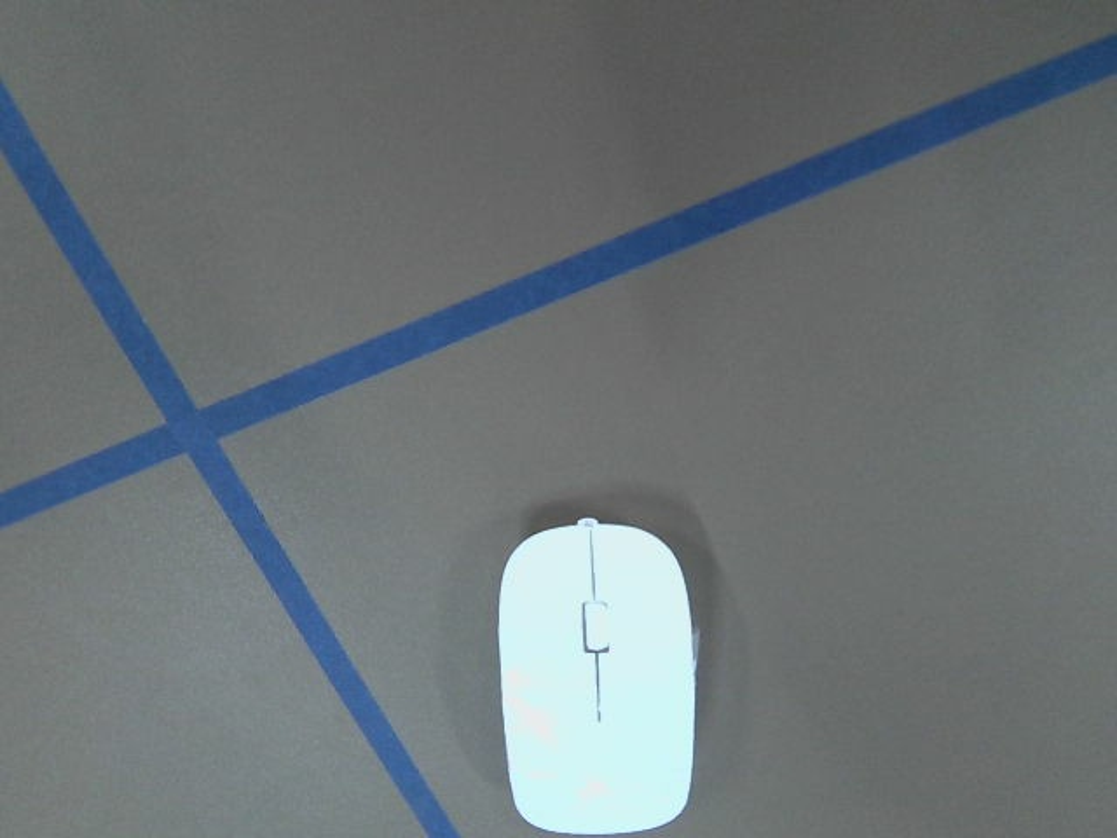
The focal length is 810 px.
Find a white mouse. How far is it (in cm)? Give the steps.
Location: (596, 611)
Endpoints: (501, 676), (693, 676)
Apparent size = 693 - 501 = 192 px
Real size ≈ 5.9 cm
Depth = focal length × real size / apparent size = 810 × 5.9 / 192 = 24.9 cm
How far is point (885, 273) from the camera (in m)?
0.22
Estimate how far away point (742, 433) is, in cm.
23.9
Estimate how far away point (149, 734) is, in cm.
27.5
